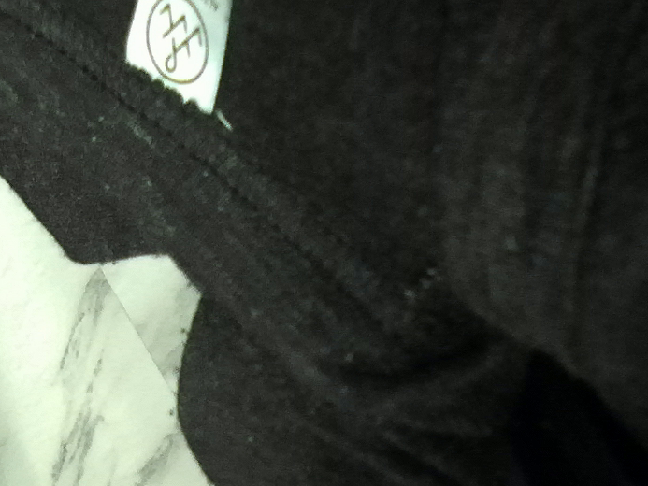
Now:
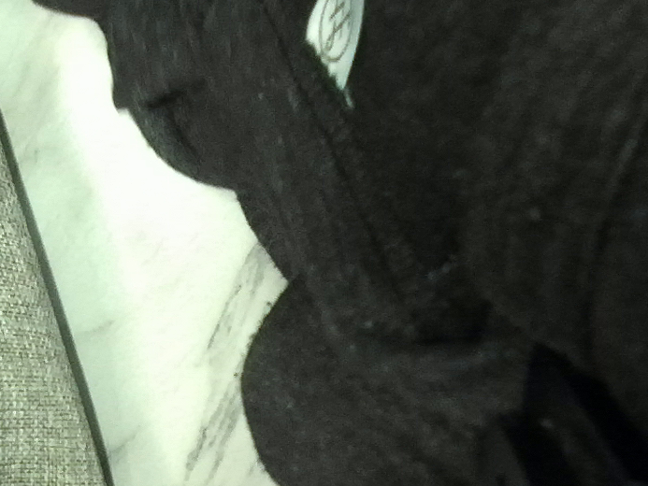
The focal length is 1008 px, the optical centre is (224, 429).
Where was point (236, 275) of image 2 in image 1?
[78, 302]
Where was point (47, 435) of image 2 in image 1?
out of view
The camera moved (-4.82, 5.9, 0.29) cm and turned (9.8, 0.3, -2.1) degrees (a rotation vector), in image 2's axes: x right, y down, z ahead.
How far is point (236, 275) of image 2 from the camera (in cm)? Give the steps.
In image 1: (78, 302)
Lens distortion: small
With the camera's turn undone = (78, 302) rotated by (-9.8, -0.3, 2.1) degrees = (75, 470)
Shift in y = 470 − 275 = 195 px
Pixels from centre = 470 − 429 = 41 px
Depth = (focal length × move down − pixels from centre × move ahead) / shift = (1008 × 5.9 − 41 × 0.29) / 195 = (5947.2 − 11.89) / 195 = 5935.31 / 195 = 30.4 cm
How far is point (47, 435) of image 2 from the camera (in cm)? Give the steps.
In image 1: out of view, so can't triangulate
Depth by eye ≈ 31.8 cm
